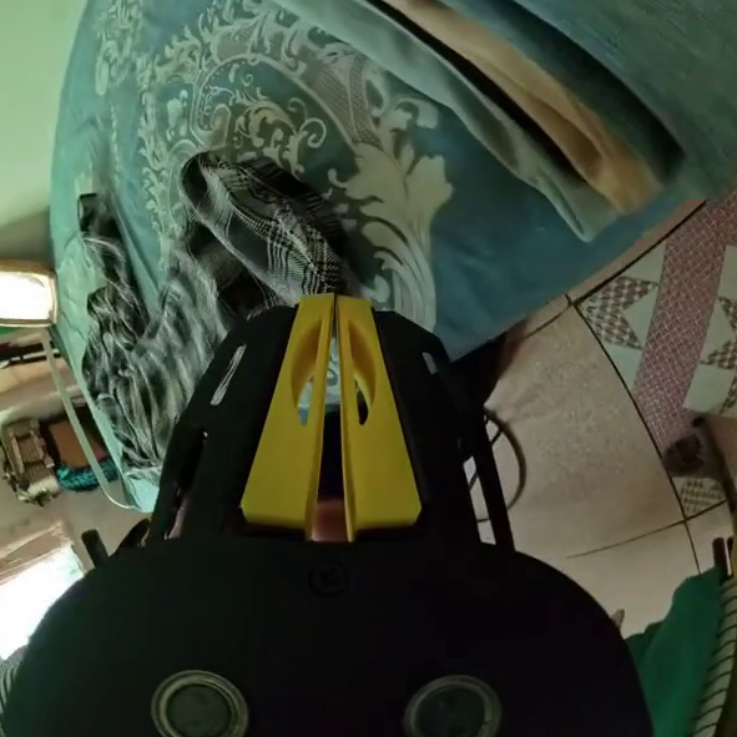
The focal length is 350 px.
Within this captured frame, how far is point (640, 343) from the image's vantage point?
0.555 meters

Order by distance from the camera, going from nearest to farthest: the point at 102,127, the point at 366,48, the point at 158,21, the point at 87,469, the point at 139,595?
1. the point at 139,595
2. the point at 366,48
3. the point at 158,21
4. the point at 102,127
5. the point at 87,469

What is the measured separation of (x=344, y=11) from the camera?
4.90 inches

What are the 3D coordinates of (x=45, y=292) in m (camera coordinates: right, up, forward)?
(-1.104, 0.220, 0.860)

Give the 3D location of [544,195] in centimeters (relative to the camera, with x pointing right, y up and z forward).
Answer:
(8.1, 7.4, 13.4)

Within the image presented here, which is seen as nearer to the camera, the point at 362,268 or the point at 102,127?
the point at 362,268

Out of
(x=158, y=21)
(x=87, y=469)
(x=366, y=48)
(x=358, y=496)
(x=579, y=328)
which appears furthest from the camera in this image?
(x=87, y=469)

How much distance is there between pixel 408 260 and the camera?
183 millimetres

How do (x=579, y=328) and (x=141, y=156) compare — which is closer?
(x=141, y=156)

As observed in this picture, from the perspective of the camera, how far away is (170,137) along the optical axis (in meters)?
0.262

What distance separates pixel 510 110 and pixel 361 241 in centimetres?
11.2

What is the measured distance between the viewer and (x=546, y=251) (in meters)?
0.156

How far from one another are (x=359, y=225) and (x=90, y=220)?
0.498 metres

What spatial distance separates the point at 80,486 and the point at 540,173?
3.567m

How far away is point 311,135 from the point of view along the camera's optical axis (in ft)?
0.597

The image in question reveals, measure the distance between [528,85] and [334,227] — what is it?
142 mm

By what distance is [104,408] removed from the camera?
71.5 cm

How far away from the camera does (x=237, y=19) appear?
16.8 cm

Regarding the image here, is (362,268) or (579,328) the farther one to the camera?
(579,328)

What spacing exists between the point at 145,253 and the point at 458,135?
0.402m

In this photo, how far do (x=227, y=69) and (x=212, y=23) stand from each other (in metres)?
0.060

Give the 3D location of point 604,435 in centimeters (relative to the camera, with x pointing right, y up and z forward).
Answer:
(49.8, -15.6, 65.6)

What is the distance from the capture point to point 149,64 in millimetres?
242
